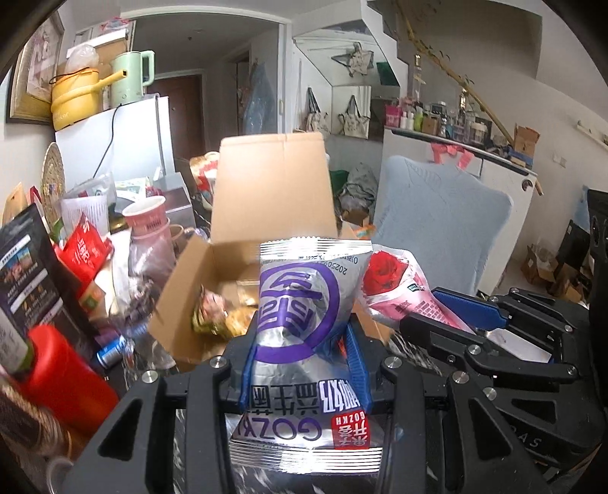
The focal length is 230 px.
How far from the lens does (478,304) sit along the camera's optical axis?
0.113 metres

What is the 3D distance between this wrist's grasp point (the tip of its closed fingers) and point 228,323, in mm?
196

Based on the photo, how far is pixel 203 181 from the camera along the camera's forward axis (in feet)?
1.390

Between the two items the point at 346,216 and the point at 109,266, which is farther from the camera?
the point at 346,216

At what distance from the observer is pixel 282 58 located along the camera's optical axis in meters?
1.391

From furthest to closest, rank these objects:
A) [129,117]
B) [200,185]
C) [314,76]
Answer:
[314,76], [129,117], [200,185]

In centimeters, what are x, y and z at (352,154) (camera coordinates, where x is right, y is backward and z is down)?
(49.2, -211.5, -102.0)

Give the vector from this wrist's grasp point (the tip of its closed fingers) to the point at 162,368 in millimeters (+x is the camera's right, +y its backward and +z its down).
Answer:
(-206, -139, 128)

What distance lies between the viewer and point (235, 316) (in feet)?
0.972

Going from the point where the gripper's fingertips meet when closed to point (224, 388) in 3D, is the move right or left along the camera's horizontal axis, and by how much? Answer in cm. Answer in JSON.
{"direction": "left", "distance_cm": 2.7}

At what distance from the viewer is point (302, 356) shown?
7.9cm

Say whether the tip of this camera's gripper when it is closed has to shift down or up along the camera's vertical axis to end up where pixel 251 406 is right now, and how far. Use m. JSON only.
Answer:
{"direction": "down", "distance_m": 0.017}

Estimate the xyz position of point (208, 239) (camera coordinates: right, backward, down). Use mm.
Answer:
(-218, -506, -41)

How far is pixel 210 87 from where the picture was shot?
261.0 cm

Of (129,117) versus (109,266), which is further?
(129,117)

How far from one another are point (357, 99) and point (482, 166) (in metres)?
1.645

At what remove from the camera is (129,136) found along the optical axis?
615 mm

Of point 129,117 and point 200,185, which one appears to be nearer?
point 200,185

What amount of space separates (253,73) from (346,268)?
8.048 ft

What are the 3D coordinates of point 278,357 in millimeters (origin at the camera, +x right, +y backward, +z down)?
(-9, -77, 35)

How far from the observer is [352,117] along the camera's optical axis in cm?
213.9

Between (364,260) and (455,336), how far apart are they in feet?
0.207

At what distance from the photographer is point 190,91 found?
2.603 metres

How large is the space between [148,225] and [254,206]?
196mm

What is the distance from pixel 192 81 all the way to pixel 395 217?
3739 mm

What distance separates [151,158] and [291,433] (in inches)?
39.62

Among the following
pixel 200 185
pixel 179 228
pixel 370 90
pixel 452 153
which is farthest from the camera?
pixel 370 90
